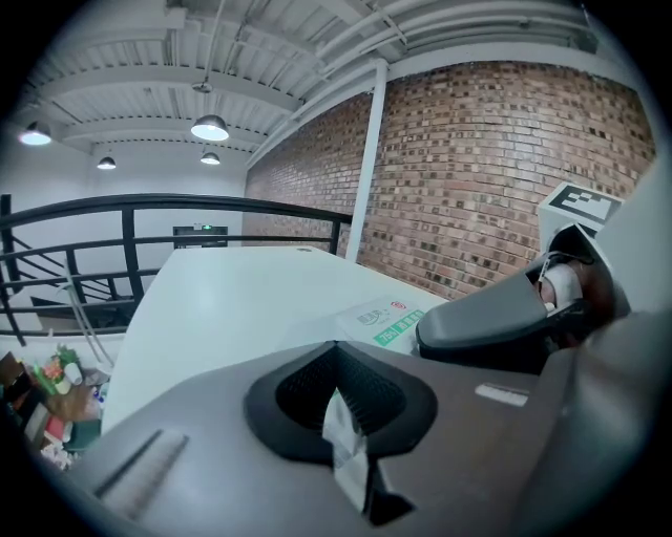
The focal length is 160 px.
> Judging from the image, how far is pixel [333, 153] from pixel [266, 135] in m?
Approximately 3.4m.
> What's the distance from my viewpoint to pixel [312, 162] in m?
Roughly 1.9m from the viewpoint.
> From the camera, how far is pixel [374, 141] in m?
It's about 1.0m away.
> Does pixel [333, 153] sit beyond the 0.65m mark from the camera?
Yes.
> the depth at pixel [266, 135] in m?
Close to 3.4m.
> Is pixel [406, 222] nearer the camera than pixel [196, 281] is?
No.
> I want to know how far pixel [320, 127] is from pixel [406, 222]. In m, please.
Close to 1.8m.
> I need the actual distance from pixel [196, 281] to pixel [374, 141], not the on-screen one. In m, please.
About 1.4m apart.
